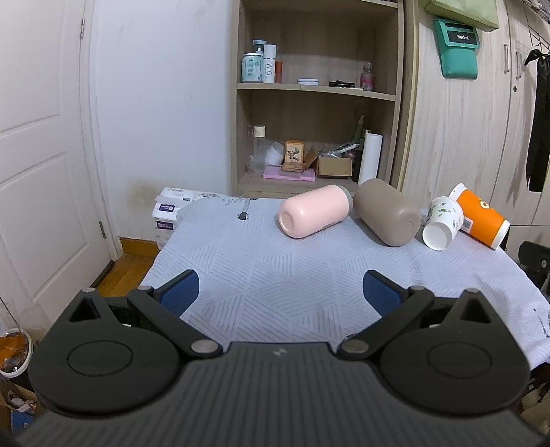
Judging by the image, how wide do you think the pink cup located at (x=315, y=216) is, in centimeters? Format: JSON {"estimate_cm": 6.0}
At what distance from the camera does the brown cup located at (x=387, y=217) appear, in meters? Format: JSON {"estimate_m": 0.339}
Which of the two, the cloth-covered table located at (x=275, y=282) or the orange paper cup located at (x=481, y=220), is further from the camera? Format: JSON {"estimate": "orange paper cup"}
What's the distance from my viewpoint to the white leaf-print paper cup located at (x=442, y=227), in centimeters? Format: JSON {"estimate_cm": 33.5}
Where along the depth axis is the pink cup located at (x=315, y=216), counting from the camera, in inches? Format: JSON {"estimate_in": 14.2}
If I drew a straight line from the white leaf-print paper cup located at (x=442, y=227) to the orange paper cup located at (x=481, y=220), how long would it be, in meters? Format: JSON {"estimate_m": 0.119}
